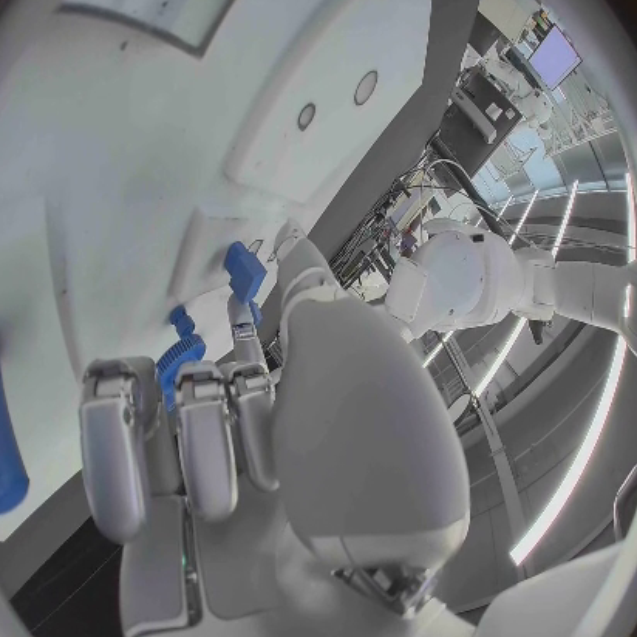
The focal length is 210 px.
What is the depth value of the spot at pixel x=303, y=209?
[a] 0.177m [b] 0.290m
a
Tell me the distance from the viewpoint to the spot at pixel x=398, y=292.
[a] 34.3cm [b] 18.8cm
b
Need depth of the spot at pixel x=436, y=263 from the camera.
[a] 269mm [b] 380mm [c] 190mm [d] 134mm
c
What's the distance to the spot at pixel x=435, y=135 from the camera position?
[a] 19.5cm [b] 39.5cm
b
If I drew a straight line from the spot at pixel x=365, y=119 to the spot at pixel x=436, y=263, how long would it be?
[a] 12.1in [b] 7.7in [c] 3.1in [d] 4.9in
d
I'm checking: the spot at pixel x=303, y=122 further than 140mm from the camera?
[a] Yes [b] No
b
